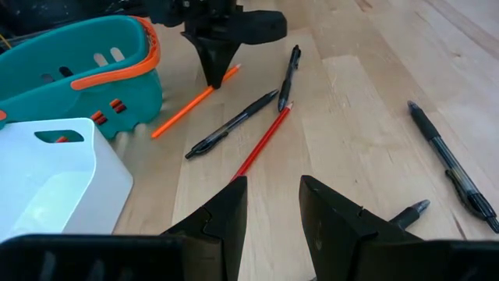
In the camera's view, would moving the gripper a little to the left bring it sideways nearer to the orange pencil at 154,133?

Yes.

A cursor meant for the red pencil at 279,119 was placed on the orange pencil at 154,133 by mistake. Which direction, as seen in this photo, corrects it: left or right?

Right.

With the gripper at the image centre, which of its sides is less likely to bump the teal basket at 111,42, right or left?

Right.

